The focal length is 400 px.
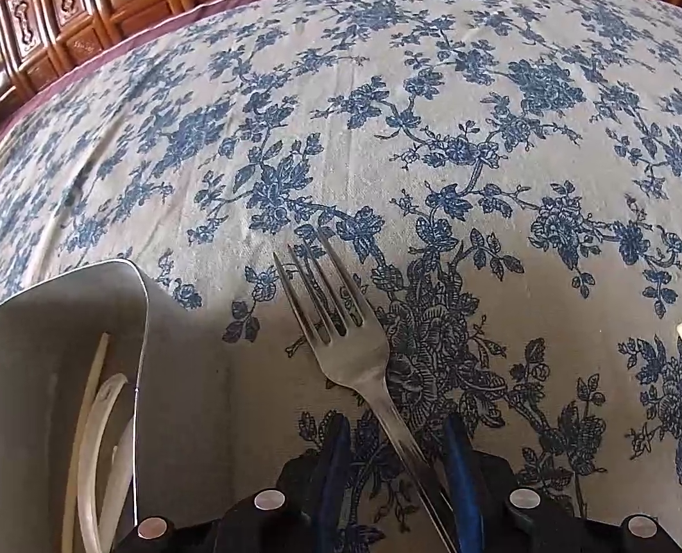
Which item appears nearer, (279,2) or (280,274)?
(280,274)

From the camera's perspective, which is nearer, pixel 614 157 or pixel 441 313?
pixel 441 313

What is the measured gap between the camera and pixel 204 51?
1.091 feet

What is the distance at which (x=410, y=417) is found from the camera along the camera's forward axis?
12.6cm

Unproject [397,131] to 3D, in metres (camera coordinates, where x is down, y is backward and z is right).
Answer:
(-0.079, -0.201, 0.028)

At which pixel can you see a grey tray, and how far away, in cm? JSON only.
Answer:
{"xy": [63, 302], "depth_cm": 13.6}

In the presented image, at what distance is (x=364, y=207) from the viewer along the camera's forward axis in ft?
0.581

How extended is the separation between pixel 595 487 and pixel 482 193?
5.16 inches

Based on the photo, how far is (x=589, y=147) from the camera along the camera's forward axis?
0.173 metres

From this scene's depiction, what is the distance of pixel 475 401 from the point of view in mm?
124

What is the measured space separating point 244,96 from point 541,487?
0.933 feet

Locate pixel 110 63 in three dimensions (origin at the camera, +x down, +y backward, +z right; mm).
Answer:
(-306, -426, -332)

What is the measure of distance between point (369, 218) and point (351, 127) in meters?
0.070

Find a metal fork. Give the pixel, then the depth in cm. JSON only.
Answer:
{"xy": [333, 334], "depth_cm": 14.8}

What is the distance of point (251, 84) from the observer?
0.265 metres

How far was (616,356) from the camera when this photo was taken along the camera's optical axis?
11.9cm

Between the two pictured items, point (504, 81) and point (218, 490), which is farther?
point (504, 81)

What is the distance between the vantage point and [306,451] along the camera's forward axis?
0.418 feet

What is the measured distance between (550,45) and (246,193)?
0.249 meters
